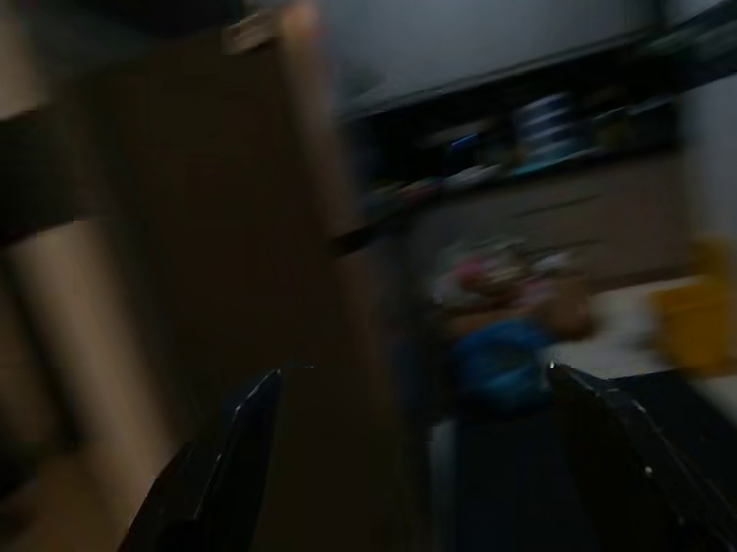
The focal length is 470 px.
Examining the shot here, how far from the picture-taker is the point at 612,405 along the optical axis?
8.9cm

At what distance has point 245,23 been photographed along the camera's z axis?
93.2cm
